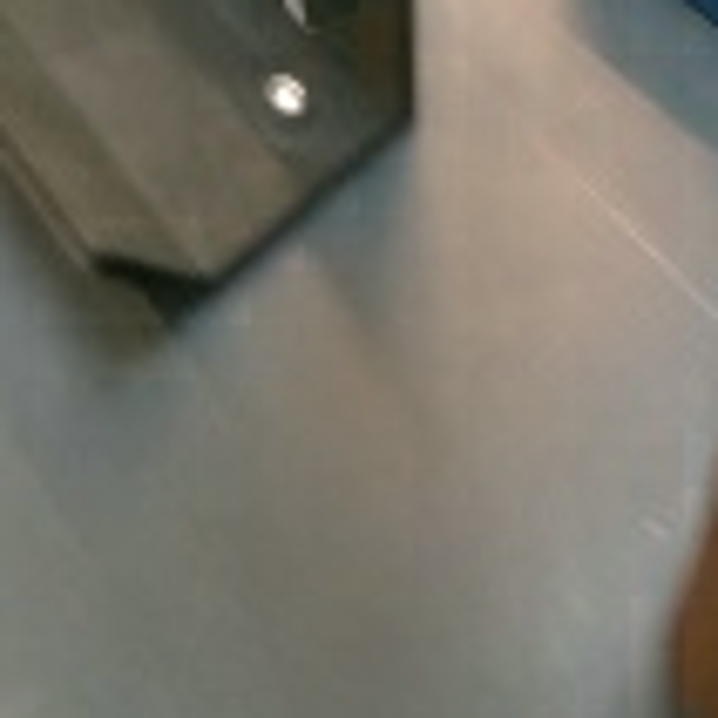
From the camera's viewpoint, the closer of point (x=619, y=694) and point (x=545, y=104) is point (x=619, y=694).
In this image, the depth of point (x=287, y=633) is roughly 25.5 cm.
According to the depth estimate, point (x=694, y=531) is 25.8 cm from the camera.
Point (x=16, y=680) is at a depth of 25.5 cm.
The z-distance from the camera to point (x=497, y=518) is 26.4 cm.
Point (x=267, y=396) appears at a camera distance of 28.4 cm.
